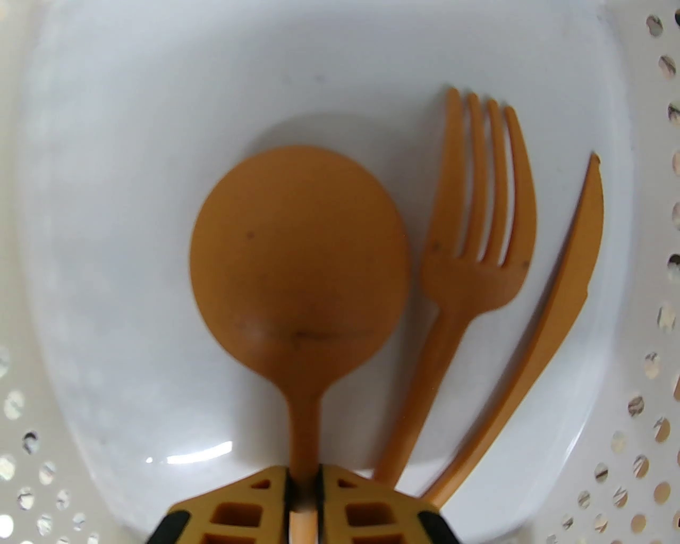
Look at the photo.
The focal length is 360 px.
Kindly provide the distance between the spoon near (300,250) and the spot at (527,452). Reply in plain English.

The vector from the spoon near (300,250) to the spot at (527,452) has a length of 10.6 centimetres.

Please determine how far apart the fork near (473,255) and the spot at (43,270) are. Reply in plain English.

The estimated distance from the spot at (43,270) to the fork near (473,255) is 11.3 centimetres.

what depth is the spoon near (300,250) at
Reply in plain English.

The distance from the camera to the spoon near (300,250) is 6.5 centimetres.

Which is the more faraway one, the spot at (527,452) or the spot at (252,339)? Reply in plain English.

Looking at the spot at (527,452) and the spot at (252,339), the one further back is the spot at (527,452).

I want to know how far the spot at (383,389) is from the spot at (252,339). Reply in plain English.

The distance separating the spot at (383,389) and the spot at (252,339) is roughly 3.9 centimetres.

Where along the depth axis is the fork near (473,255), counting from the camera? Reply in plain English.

Measured from the camera, the fork near (473,255) is 7.2 centimetres away.

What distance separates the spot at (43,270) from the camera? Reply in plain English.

Measured from the camera, the spot at (43,270) is 8.1 centimetres away.

